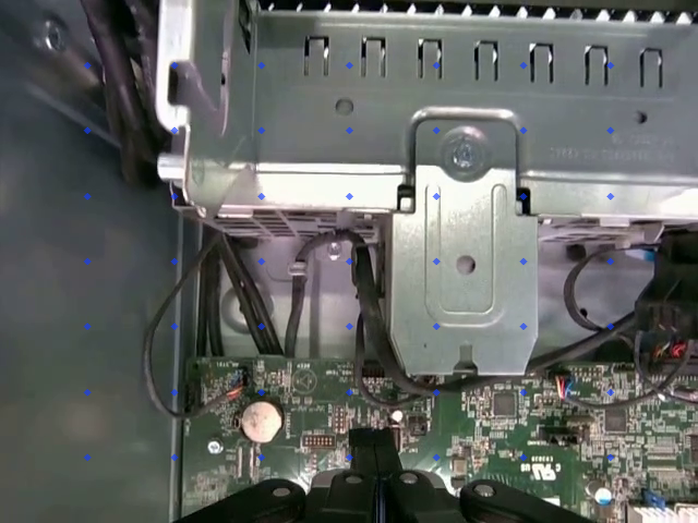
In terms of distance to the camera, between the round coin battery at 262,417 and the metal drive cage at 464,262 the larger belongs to the round coin battery.
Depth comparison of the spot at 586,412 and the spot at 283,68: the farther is the spot at 586,412.
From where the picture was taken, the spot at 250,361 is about 8.6 inches away.
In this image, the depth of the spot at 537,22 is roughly 5.7 inches.
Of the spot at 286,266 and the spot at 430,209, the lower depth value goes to the spot at 430,209.
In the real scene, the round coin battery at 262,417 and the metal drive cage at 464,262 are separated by 5.1 inches, point to point.
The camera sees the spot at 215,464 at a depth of 8.5 inches.
